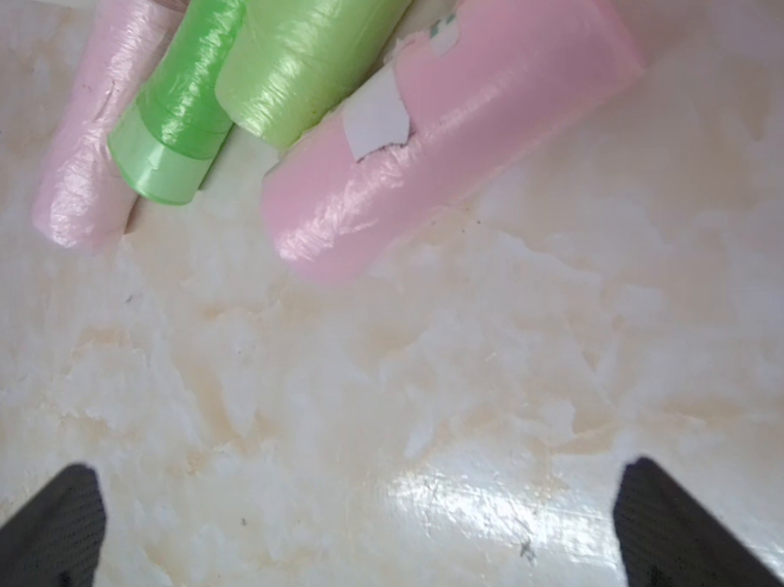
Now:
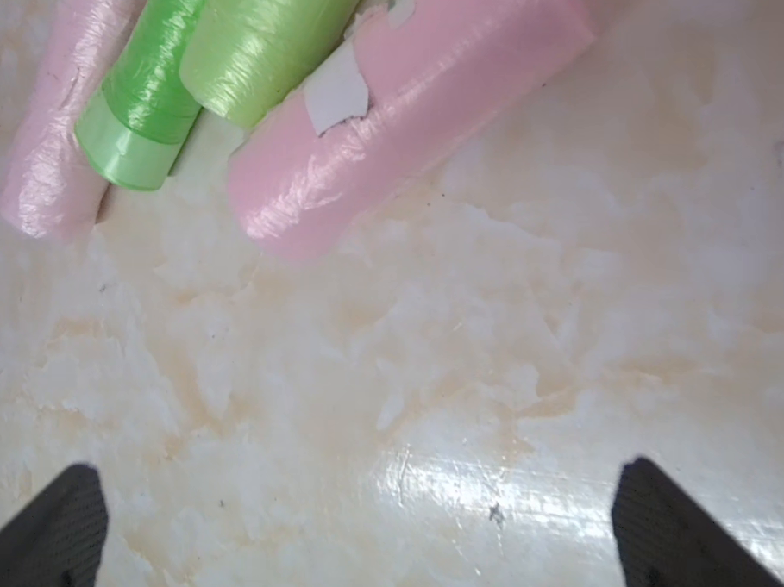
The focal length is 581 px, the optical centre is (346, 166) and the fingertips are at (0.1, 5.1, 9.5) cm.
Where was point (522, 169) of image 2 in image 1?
[562, 200]
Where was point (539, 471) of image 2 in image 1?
[574, 510]
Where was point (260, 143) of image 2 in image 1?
[294, 164]
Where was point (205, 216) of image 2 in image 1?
[235, 232]
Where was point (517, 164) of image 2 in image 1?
[557, 194]
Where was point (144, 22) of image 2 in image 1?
[180, 39]
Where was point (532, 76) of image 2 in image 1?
[578, 107]
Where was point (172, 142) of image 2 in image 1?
[203, 157]
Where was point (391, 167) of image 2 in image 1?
[429, 195]
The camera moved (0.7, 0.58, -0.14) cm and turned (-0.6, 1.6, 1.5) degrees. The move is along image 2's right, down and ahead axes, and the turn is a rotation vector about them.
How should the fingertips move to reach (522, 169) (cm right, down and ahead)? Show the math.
In image 1: (562, 200)
Lens distortion: small
With the camera's turn undone = (562, 200) rotated by (0.6, -1.6, -1.5) degrees = (544, 188)
Disparity in x = 544 - 522 = 22 px
Pixels from centre = 544 - 346 = 198 px
Depth = (focal length * move right - pixels from centre * move ahead) / disparity = (581 * 0.7 - 198 * (-0.14)) / 22 = (406.7 - (-27.72)) / 22 = 434.42 / 22 = 19.7 cm
Right of the camera = (x - centre x) * depth / focal length = (522 - 346) * 19.7 / 581 = 6.0 cm
Down from the camera = (y - centre y) * depth / focal length = (169 - 166) * 19.7 / 581 = 0.1 cm
Offset = (right, down, depth) - fingertips = (6.0, 0.1, 19.7) - (0.1, 5.1, 9.5) = (5.9, -5.0, 10.2) cm
Between the fingers? no
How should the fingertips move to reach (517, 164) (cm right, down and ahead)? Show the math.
In image 1: (557, 194)
Lens distortion: small
With the camera's turn undone = (557, 194) rotated by (0.6, -1.6, -1.5) degrees = (539, 182)
Disparity in x = 539 - 517 = 22 px
Pixels from centre = 539 - 346 = 193 px
Depth = (focal length * move right - pixels from centre * move ahead) / disparity = (581 * 0.7 - 193 * (-0.14)) / 22 = (406.7 - (-27.02)) / 22 = 433.72 / 22 = 19.7 cm
Right of the camera = (x - centre x) * depth / focal length = (517 - 346) * 19.7 / 581 = 5.8 cm
Down from the camera = (y - centre y) * depth / focal length = (164 - 166) * 19.7 / 581 = -0.1 cm
Offset = (right, down, depth) - fingertips = (5.8, -0.1, 19.7) - (0.1, 5.1, 9.5) = (5.7, -5.2, 10.2) cm
Between the fingers? no
